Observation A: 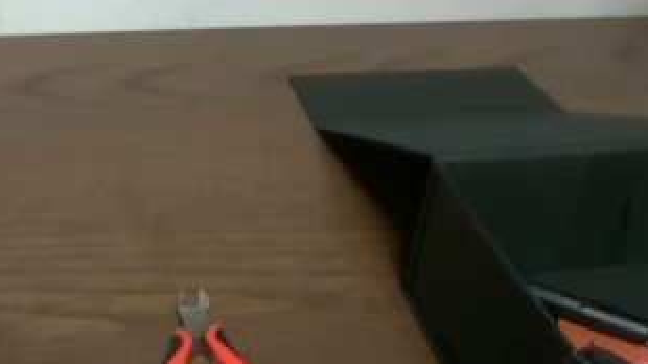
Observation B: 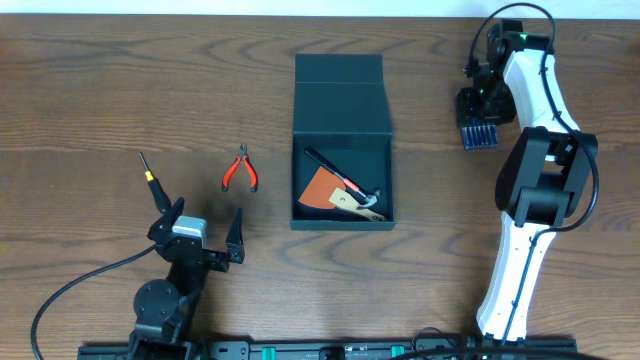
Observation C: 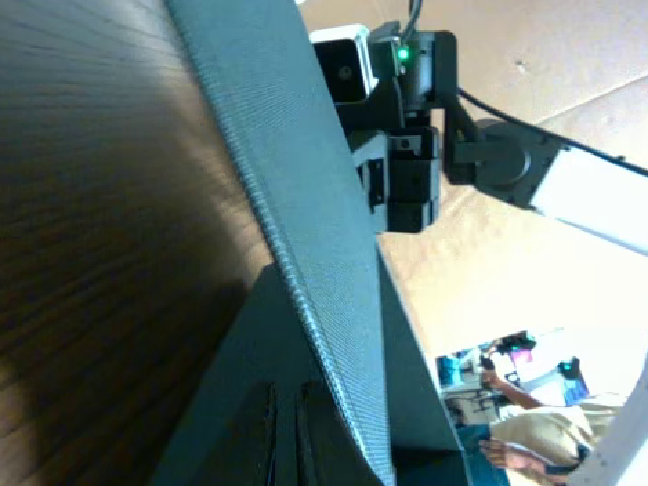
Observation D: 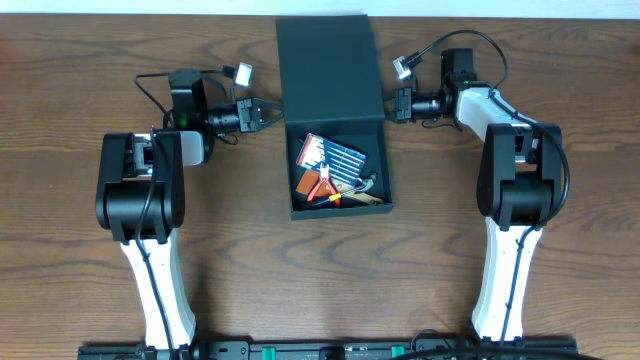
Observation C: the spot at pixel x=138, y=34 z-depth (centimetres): 28.1
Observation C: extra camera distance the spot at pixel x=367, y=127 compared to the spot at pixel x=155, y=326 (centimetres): 12.2
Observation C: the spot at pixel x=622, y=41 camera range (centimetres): 83.1
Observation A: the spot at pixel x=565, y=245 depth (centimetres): 38.8
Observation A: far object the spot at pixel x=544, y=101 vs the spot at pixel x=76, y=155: spot at pixel x=544, y=101
